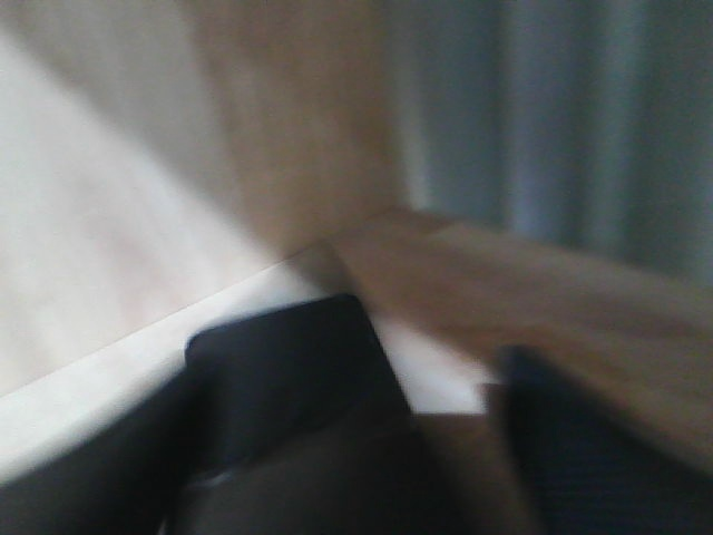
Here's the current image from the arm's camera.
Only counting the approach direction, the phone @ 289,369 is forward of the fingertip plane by 0.08 meters.
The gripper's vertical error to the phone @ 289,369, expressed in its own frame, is 0.05 meters down.
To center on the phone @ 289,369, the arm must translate left.
